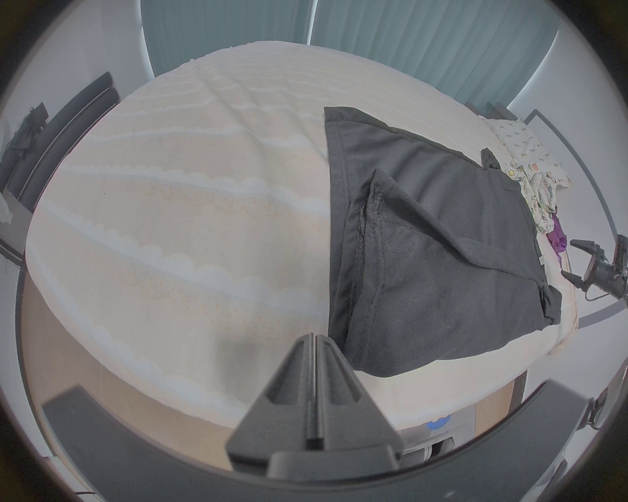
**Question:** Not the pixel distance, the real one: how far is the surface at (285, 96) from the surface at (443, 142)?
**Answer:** About 31.0cm apart.

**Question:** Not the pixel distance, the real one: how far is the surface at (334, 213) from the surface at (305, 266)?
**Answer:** About 4.8cm apart.

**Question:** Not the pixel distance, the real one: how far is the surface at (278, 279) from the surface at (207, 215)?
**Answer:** About 7.5cm apart.

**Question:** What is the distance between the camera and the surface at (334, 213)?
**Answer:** The camera is 13.1cm from the surface at (334, 213).

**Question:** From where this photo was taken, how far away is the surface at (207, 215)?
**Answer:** Approximately 11.8cm.

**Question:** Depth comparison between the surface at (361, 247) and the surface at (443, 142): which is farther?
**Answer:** The more distant is the surface at (443, 142).

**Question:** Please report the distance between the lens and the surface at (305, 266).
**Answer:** The surface at (305, 266) sits about 11.6cm away.

